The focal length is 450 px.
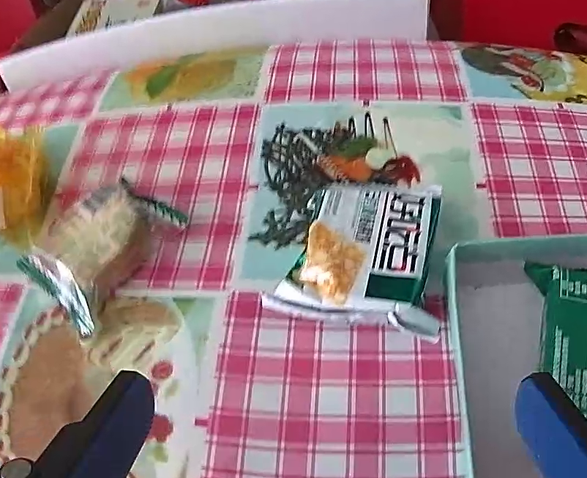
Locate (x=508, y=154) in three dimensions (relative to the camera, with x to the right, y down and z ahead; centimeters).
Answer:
(11.8, -4.8, 22.6)

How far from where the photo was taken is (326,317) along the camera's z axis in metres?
0.172

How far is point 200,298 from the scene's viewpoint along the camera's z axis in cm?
20.4

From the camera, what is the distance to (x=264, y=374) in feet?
0.583

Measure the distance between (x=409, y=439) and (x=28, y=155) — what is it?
0.237 metres

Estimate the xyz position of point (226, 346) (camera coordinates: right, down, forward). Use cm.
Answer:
(-2.9, 4.6, 18.8)

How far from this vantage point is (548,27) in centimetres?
32.7

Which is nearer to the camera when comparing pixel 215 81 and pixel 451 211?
pixel 451 211

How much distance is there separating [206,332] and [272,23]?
0.242 meters

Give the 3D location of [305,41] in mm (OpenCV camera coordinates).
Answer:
(7, -152, 324)

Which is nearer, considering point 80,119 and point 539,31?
point 80,119

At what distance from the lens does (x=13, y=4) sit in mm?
413

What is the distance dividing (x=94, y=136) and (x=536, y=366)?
28.5 centimetres

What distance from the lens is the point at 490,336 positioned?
0.560 feet

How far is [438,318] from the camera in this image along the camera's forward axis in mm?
176

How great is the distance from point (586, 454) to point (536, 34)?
38.5 cm

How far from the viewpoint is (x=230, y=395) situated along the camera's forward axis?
0.571 feet

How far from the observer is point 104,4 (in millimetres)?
438

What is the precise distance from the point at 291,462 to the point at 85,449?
9.9cm

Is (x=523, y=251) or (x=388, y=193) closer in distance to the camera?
(x=523, y=251)

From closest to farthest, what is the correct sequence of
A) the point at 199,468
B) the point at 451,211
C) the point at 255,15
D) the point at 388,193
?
the point at 199,468 < the point at 388,193 < the point at 451,211 < the point at 255,15

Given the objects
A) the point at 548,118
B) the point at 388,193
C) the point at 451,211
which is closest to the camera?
the point at 388,193

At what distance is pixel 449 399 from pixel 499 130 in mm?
157
